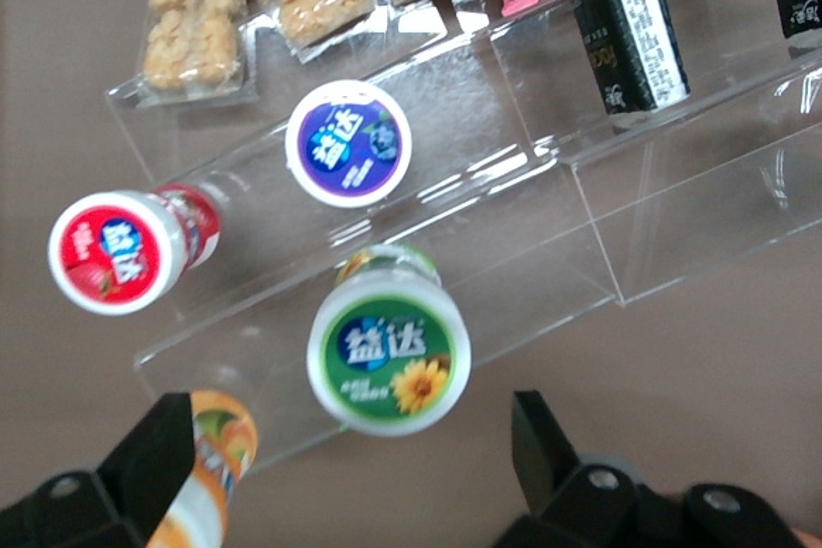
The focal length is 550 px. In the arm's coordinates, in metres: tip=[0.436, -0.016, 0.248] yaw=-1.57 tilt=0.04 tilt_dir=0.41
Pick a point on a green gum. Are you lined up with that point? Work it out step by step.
Green gum: pixel (389, 353)
Where the gripper would land: (364, 362)
Gap right in the picture ≈ 0.008 m
Gap up in the picture ≈ 0.003 m
Picture right, in the arm's axes = (cos(yaw), sin(yaw)) = (cos(-1.57), sin(-1.57)) = (0.001, -1.000)
Picture up, in the arm's axes = (-sin(yaw), cos(yaw)) = (1.000, 0.001)
Move = gap right × picture right + gap up × picture up = 0.008 × (0.001, -1.000) + 0.003 × (1.000, 0.001) = (0.003, -0.008) m
New position = tip + move = (0.436, -0.016) + (0.003, -0.008) = (0.439, -0.024) m
Length of the move = √(0.003² + (-0.008)²) = 0.009 m
Lined up (within 0.02 m)? 0.009 < 0.02, so yes
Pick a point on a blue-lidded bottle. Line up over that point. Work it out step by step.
Blue-lidded bottle: pixel (348, 144)
Where the gripper would land: (364, 362)
Gap right in the picture ≈ -0.010 m
Gap up in the picture ≈ 0.074 m
Picture right, in the arm's axes = (cos(yaw), sin(yaw)) = (cos(-1.57), sin(-1.57)) = (0.001, -1.000)
Picture up, in the arm's axes = (-sin(yaw), cos(yaw)) = (1.000, 0.001)
Move = gap right × picture right + gap up × picture up = -0.010 × (0.001, -1.000) + 0.074 × (1.000, 0.001) = (0.074, 0.010) m
New position = tip + move = (0.436, -0.016) + (0.074, 0.010) = (0.510, -0.006) m
Length of the move = √(0.074² + 0.010²) = 0.075 m
Lined up before the move (within 0.02 m)? 0.075 ≥ 0.02, so no
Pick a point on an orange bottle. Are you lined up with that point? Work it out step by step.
Orange bottle: pixel (205, 471)
Where the gripper would land: (364, 362)
Gap right in the picture ≈ -0.067 m
Gap up in the picture ≈ -0.053 m
Picture right, in the arm's axes = (cos(yaw), sin(yaw)) = (cos(-1.57), sin(-1.57)) = (0.001, -1.000)
Picture up, in the arm's axes = (-sin(yaw), cos(yaw)) = (1.000, 0.001)
Move = gap right × picture right + gap up × picture up = -0.067 × (0.001, -1.000) + (-0.053) × (1.000, 0.001) = (-0.053, 0.067) m
New position = tip + move = (0.436, -0.016) + (-0.053, 0.067) = (0.383, 0.051) m
Length of the move = √((-0.053)² + 0.067²) = 0.085 m
Lined up (within 0.02 m)? 0.085 ≥ 0.02, so no
